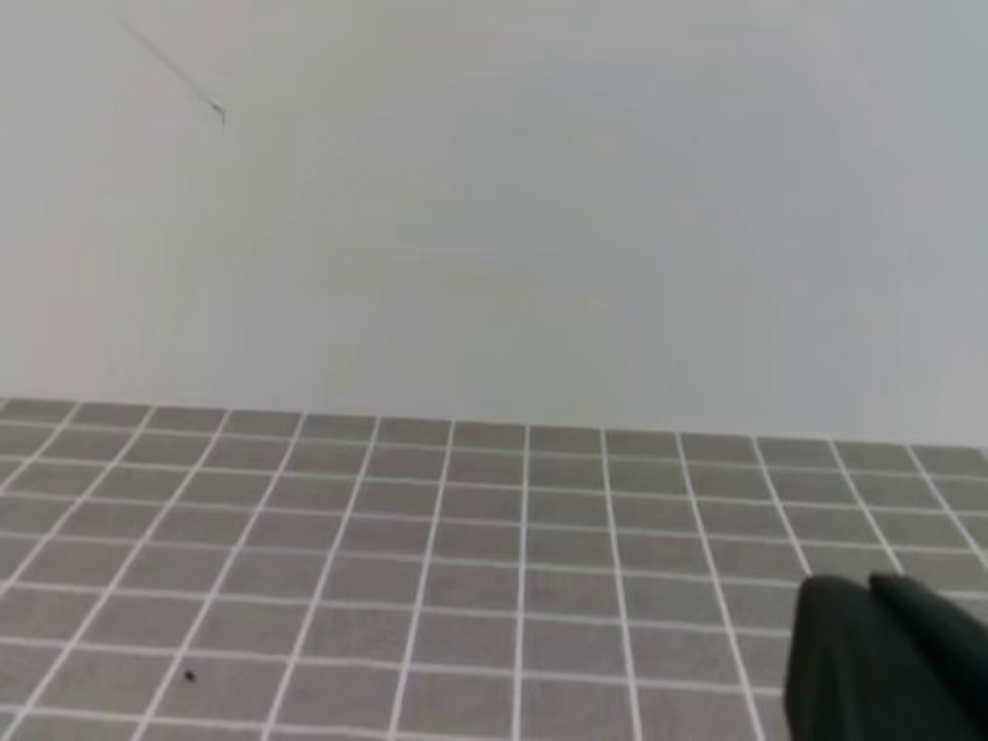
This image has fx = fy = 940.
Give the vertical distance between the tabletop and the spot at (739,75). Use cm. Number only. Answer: 21.9
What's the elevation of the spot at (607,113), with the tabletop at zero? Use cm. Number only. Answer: 19.6
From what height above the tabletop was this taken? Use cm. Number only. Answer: 27.9
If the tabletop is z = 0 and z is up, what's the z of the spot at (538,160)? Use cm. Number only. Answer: 16.9
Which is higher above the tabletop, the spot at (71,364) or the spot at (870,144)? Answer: spot at (870,144)
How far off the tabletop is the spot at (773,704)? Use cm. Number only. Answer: 0.0
